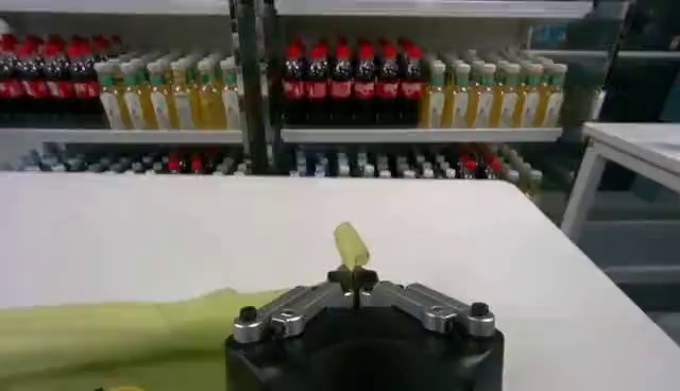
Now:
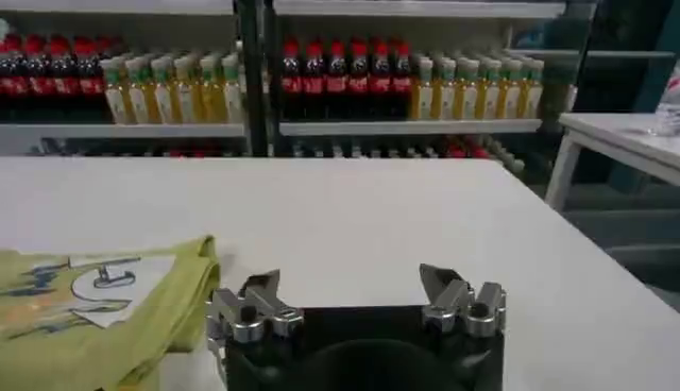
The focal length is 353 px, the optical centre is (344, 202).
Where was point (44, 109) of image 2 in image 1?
[38, 113]
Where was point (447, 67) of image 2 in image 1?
[461, 71]
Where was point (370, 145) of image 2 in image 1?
[377, 151]
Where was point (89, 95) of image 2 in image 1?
[84, 98]
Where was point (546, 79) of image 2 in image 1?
[569, 84]
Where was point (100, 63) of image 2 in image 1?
[95, 65]
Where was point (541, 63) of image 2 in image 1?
[564, 67]
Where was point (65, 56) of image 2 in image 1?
[59, 58]
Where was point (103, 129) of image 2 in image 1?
[100, 134]
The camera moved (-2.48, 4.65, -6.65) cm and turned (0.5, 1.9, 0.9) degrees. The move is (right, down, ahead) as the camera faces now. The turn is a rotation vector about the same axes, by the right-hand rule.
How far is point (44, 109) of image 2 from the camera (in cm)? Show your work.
In image 1: (38, 113)
Lens distortion: small
Without the rotation = (38, 113) rotated by (-0.5, -1.9, -0.9) degrees = (16, 119)
Parallax in x = 16 − 44 = -28 px
Pixels from centre = 16 − 344 = -328 px
Depth = (focal length × move right − pixels from centre × move ahead) / parallax = (353 × (-2.48) − (-328) × (-6.65)) / (-28) = (-875.44 − 2181.2) / (-28) = -3056.64 / (-28) = 109.2 cm
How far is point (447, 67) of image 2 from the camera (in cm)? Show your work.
In image 1: (461, 71)
Lens distortion: small
Without the rotation = (461, 71) rotated by (-0.5, -1.9, -0.9) degrees = (446, 74)
Parallax in y = 74 − 67 = 7 px, too small to triangulate
Estimated depth ≈ 111.4 cm
